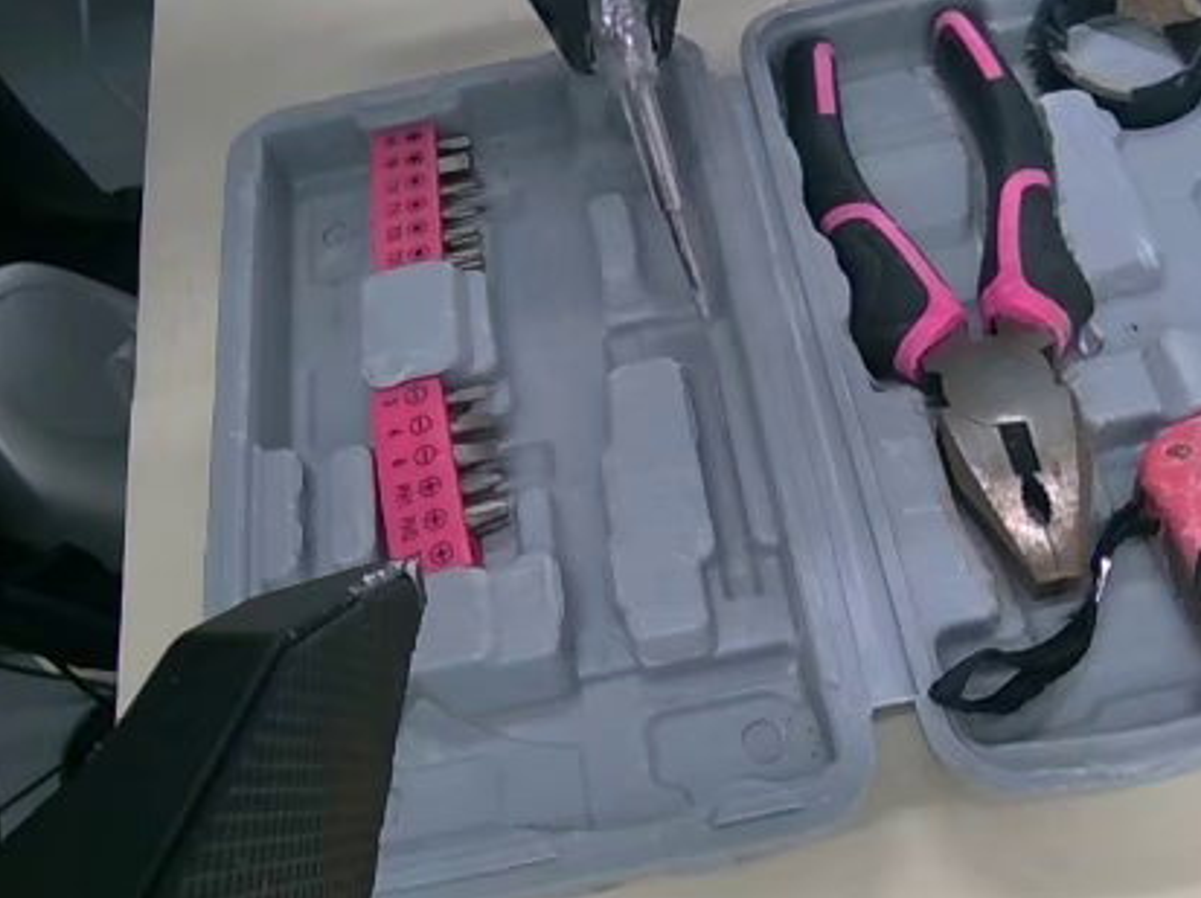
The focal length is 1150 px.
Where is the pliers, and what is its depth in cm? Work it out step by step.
Position in the image: (1007, 425)
Opposite edges: (853, 336), (1079, 271)
Apparent size = √((1079 − 853)² + (336 − 271)²) = 235 px
Real size ≈ 4.9 cm
Distance = focal length × real size / apparent size = 1150 × 4.9 / 235 = 24.0 cm
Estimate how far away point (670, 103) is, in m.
0.275
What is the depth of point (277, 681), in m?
0.069
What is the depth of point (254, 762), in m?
0.065
